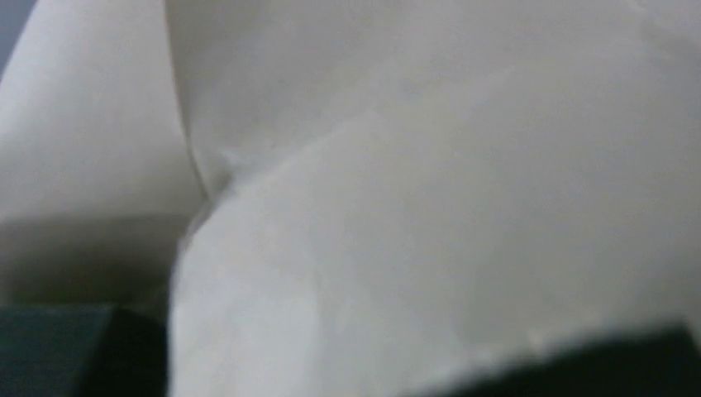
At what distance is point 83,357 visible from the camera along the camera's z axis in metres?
0.031

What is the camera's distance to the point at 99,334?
33mm

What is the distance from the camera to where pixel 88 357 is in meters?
0.031
